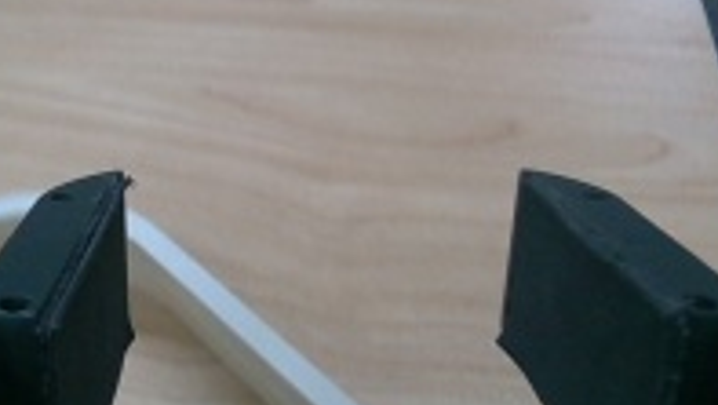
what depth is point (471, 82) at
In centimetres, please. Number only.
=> 25.9
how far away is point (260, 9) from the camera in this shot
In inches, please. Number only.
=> 11.2
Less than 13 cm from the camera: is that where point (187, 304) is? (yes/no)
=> No.
